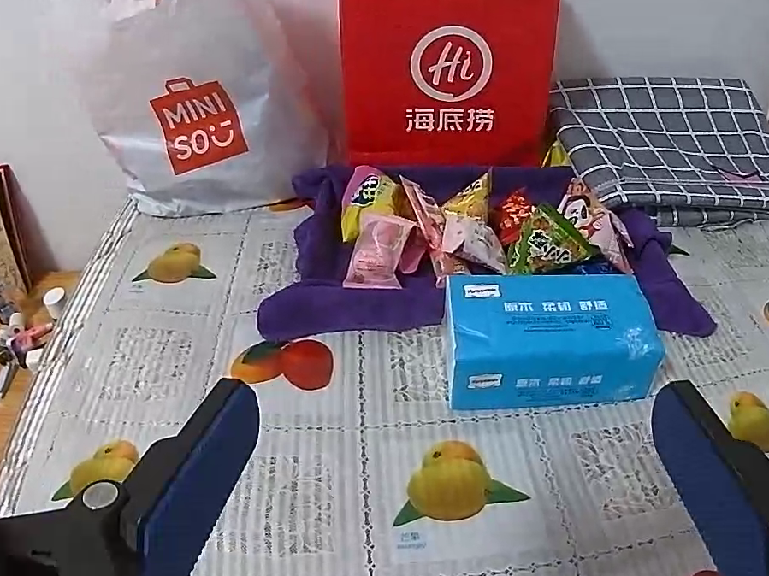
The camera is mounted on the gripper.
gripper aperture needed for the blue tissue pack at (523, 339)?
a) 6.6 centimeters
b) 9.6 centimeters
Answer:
b) 9.6 centimeters
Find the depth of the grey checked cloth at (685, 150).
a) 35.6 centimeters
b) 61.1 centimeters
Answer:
b) 61.1 centimeters
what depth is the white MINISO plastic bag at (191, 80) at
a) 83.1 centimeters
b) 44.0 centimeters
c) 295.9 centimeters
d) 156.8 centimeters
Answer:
b) 44.0 centimeters
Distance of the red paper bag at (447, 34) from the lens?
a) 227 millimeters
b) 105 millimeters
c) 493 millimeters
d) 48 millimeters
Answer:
c) 493 millimeters
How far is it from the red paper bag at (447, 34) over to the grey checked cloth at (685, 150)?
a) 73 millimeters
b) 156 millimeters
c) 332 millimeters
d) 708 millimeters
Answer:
c) 332 millimeters
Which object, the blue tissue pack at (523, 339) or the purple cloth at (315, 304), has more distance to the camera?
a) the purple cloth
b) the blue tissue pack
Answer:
a) the purple cloth
